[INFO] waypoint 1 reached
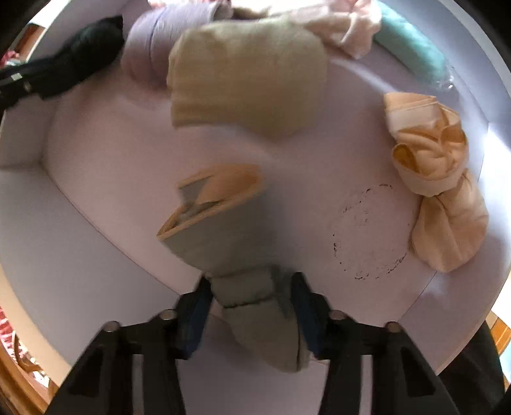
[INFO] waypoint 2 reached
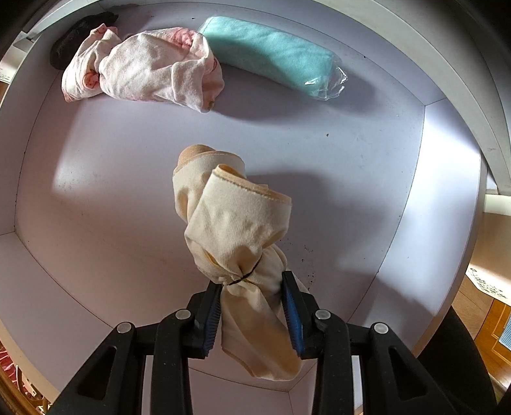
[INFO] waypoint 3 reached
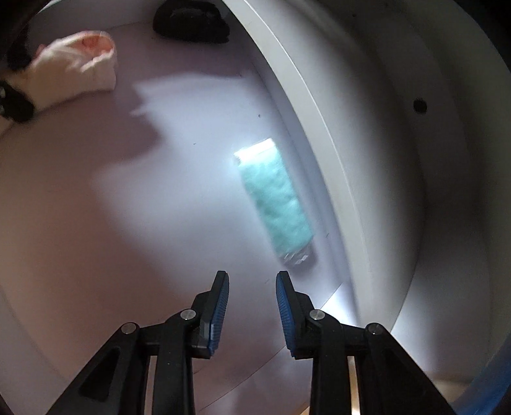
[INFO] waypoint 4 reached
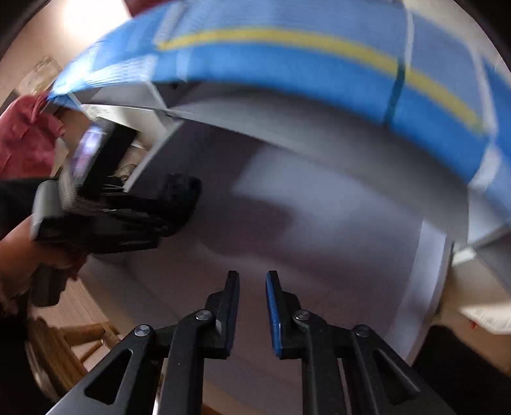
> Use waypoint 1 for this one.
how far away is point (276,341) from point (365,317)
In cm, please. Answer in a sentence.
That's roughly 10.0 cm.
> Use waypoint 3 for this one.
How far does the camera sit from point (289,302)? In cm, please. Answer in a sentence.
It's roughly 8.6 cm from the lens.
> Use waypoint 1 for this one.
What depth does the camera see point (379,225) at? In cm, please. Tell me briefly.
Approximately 12.4 cm.
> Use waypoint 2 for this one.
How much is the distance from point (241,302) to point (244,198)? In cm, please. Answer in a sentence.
They're about 5.0 cm apart.
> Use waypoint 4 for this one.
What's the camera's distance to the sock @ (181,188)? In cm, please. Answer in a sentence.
I'd say 22.0 cm.
